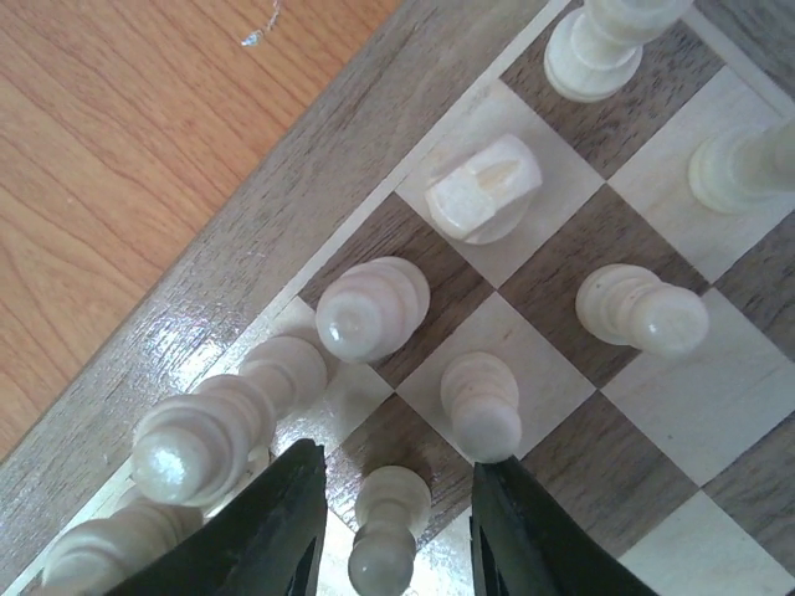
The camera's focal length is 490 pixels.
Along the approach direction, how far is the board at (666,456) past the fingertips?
0.006 m
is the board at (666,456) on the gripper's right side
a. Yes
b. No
a. Yes
